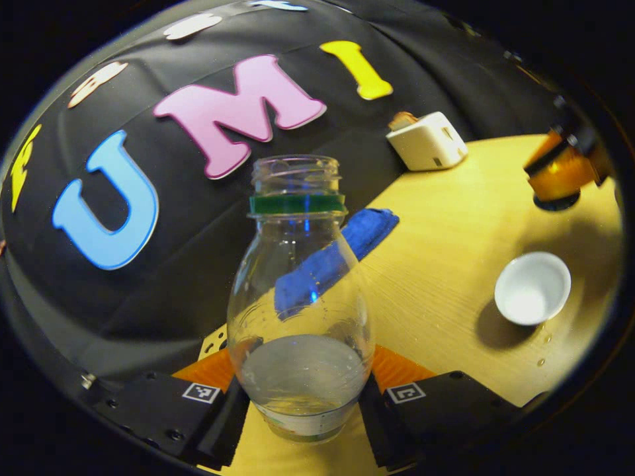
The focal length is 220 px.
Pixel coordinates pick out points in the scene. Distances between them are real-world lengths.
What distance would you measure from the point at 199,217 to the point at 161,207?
0.09 m

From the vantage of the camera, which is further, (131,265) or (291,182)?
(131,265)

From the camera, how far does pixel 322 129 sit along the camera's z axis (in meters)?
0.43

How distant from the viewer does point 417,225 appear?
13.78 inches

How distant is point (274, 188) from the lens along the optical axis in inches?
2.80

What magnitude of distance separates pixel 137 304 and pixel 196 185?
1.180 ft

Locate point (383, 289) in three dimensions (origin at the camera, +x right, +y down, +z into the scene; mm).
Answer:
(94, 82, 279)

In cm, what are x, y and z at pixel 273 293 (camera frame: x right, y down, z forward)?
(-1.5, 2.1, 6.8)

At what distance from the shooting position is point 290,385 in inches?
2.40

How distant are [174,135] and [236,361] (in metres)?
0.45

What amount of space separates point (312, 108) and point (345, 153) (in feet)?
0.49

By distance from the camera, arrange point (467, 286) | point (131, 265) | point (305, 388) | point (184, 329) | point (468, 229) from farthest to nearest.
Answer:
point (184, 329) > point (131, 265) > point (468, 229) > point (467, 286) > point (305, 388)

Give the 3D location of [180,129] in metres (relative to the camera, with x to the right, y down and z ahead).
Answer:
(-0.266, -0.250, 0.304)

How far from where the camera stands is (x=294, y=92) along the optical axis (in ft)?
1.22

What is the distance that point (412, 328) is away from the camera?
0.648 ft

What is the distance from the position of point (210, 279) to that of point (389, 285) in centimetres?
37.3

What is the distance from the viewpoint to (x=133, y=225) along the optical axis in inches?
12.18

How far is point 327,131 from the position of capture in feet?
1.44

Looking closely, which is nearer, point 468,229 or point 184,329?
point 468,229

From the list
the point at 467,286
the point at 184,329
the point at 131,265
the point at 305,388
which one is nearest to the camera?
the point at 305,388

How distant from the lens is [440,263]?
250mm

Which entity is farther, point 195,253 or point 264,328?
point 195,253

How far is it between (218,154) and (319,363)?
42.5cm
